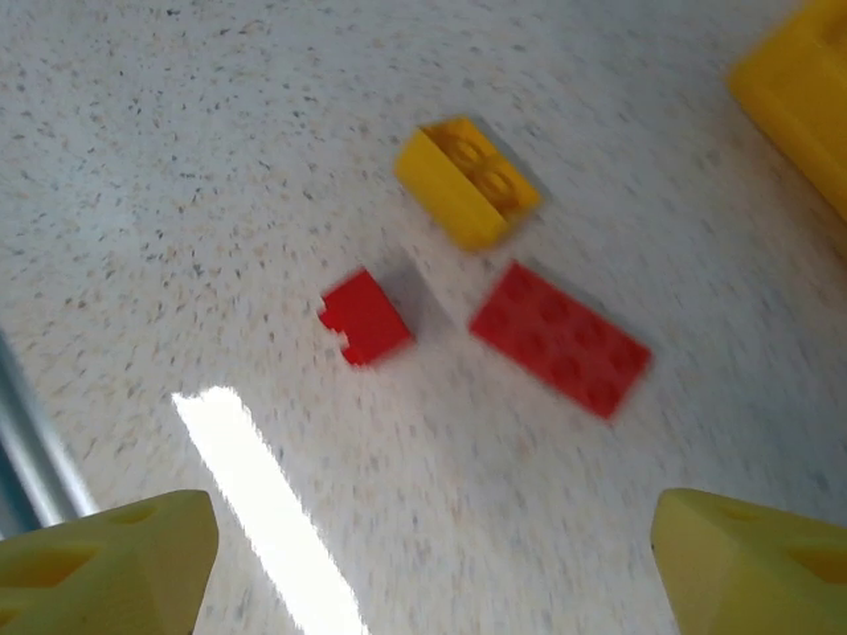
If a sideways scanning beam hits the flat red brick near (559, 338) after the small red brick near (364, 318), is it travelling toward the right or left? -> right
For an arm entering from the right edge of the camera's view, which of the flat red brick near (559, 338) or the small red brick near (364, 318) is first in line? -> the flat red brick
